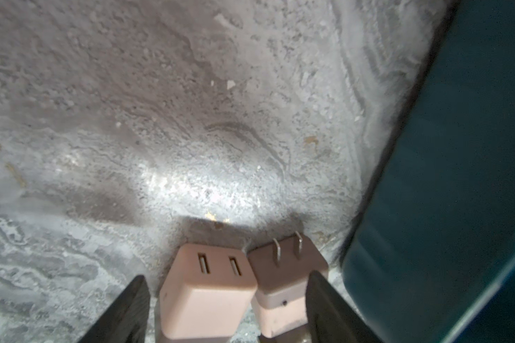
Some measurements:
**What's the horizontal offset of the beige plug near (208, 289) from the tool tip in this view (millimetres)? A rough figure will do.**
Left by 9 mm.

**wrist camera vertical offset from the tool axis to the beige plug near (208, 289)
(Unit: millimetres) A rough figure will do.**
Down by 12 mm.

